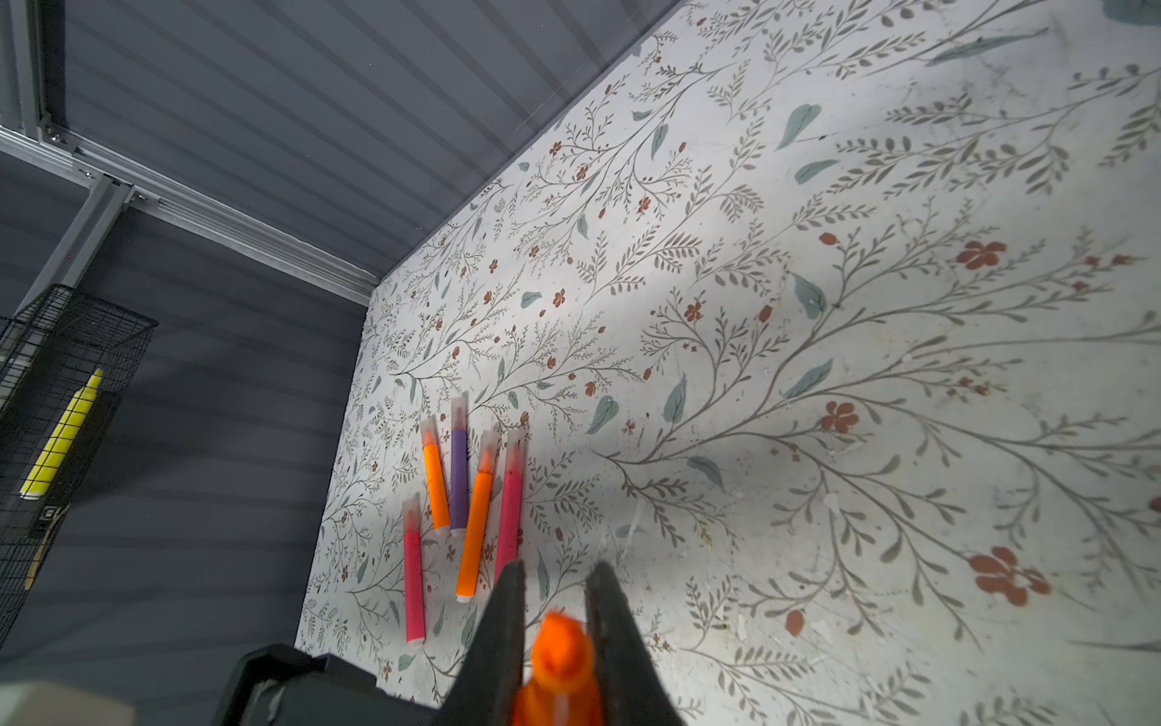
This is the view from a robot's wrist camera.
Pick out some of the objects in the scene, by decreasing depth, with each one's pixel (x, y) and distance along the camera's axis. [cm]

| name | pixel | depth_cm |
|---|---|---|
| yellow marker | [438, 495] | 40.9 |
| purple marker | [459, 500] | 38.5 |
| pink marker | [415, 624] | 37.5 |
| pink marker | [511, 509] | 33.2 |

